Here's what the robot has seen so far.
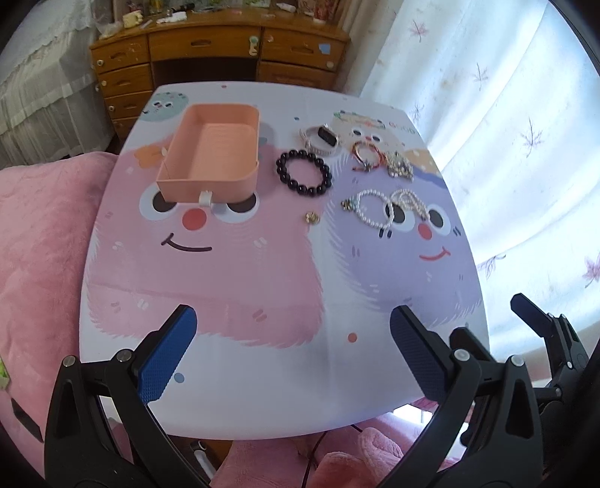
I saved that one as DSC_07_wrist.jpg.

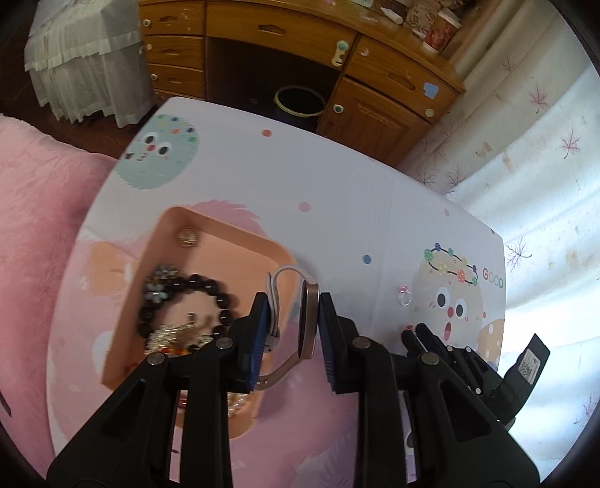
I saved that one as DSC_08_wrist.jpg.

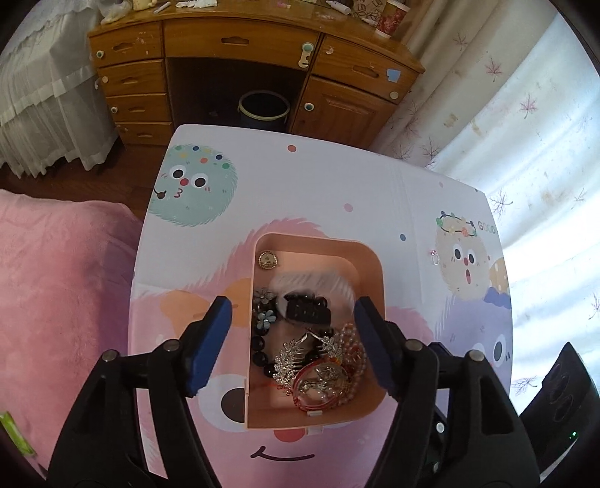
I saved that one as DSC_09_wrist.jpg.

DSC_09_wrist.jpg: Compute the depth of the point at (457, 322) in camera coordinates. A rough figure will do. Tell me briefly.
273 millimetres, roughly.
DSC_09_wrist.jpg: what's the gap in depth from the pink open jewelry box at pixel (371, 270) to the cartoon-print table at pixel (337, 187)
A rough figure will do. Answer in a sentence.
My estimate is 70 millimetres.
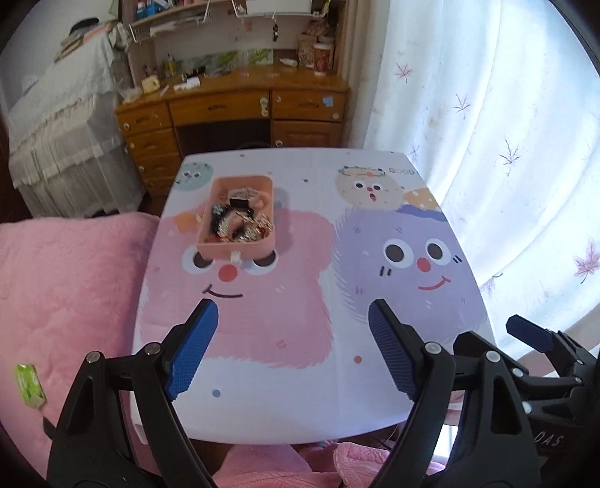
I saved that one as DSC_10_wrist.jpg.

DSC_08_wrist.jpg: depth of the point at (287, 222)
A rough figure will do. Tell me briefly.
Depth: 245 millimetres.
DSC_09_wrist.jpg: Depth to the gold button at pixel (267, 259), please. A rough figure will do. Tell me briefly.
Estimated at 239 millimetres.
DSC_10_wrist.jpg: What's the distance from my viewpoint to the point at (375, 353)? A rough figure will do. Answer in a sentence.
That's 307 millimetres.
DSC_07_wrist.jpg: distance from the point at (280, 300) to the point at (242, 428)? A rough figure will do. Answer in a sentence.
It's about 170 millimetres.
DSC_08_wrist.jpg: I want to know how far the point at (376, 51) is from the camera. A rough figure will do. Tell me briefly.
Looks like 457 millimetres.
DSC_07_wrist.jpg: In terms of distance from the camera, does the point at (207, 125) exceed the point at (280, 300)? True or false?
true
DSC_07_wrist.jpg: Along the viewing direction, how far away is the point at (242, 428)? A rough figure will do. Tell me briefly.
Depth: 191 millimetres.
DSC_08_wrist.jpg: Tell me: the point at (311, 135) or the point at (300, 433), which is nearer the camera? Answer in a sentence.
That would be the point at (300, 433).
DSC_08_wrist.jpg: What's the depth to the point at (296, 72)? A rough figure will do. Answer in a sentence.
The depth is 893 millimetres.
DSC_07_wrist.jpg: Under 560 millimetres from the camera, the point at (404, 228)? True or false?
true
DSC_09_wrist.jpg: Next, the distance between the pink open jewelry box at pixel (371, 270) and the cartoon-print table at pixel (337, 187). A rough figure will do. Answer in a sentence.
It's about 126 millimetres.
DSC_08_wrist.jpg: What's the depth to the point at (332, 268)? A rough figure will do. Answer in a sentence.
I'd estimate 238 millimetres.
